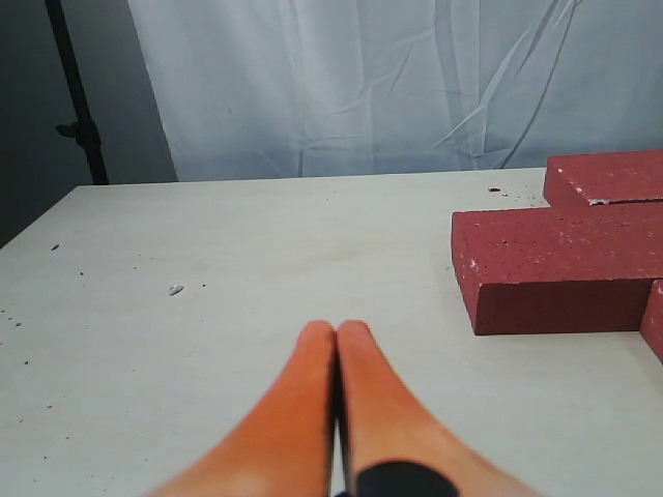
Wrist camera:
Measured left/right from the fingertips, the speckled brick at 653,321 sits 23.4 cm to the right.
Only counting the approach direction, the speckled brick at 653,321 is forward of the fingertip plane by 22.7 cm.
